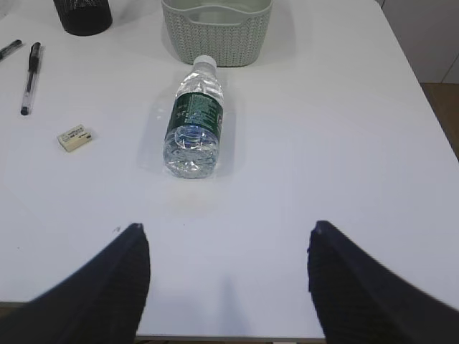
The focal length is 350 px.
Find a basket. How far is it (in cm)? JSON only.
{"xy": [217, 32], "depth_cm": 46.7}
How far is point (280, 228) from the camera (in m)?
0.365
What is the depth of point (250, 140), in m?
0.439
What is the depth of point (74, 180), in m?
0.395
